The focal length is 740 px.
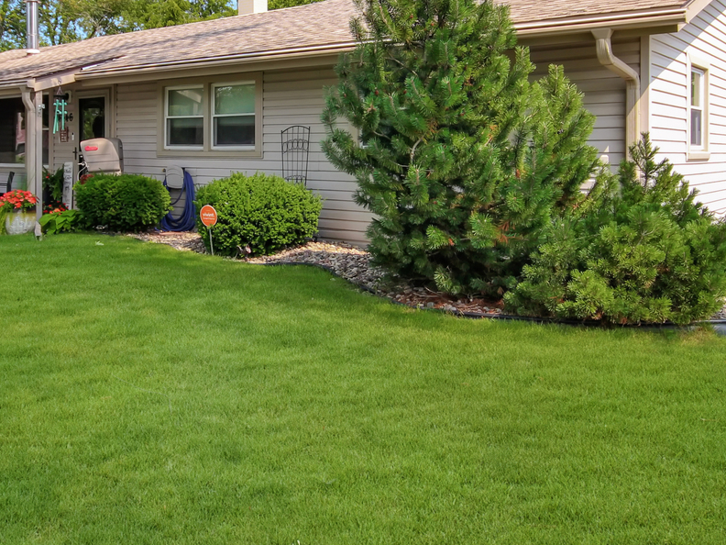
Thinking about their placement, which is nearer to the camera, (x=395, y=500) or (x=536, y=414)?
(x=395, y=500)

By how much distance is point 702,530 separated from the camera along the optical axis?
320 cm

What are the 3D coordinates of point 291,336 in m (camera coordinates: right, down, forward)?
(-0.58, 0.48, 5.78)

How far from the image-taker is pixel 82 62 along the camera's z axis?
12.3 meters

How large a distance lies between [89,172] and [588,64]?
7938 millimetres

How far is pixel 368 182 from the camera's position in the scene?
6732 millimetres

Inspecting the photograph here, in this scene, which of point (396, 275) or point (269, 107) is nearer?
point (396, 275)

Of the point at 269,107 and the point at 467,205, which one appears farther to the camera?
the point at 269,107

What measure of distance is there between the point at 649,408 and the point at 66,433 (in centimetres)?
319

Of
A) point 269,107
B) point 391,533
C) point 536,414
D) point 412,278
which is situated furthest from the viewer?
point 269,107

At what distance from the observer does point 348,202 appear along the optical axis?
10052mm

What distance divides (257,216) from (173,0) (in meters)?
27.0

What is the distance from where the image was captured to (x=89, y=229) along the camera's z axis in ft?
36.4

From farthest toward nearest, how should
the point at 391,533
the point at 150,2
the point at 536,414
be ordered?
the point at 150,2 > the point at 536,414 > the point at 391,533

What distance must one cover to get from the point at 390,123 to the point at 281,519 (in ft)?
13.7

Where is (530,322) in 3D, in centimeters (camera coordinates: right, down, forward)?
(130, 37, 629)

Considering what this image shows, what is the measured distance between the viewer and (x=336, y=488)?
11.1 ft

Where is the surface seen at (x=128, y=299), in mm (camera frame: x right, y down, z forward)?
(-2210, 249, 6751)

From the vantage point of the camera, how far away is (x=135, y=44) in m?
14.4

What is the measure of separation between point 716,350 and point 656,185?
1534 millimetres

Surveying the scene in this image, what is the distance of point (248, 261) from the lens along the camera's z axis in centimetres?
897

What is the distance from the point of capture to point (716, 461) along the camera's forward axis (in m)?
3.84

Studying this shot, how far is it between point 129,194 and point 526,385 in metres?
7.52
